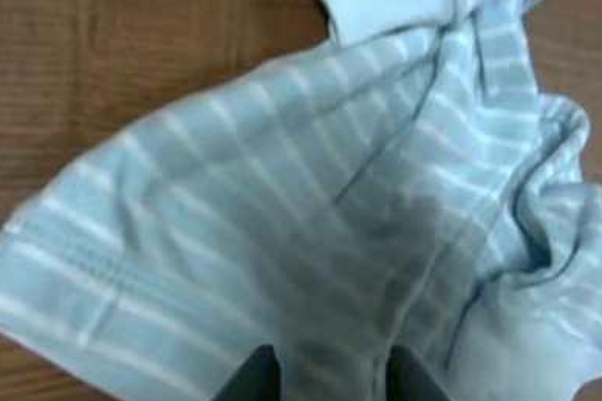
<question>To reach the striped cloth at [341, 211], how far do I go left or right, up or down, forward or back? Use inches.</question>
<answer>right by 0.1; up by 0.0; forward by 2.5</answer>
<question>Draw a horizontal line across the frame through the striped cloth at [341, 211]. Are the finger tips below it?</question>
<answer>yes</answer>
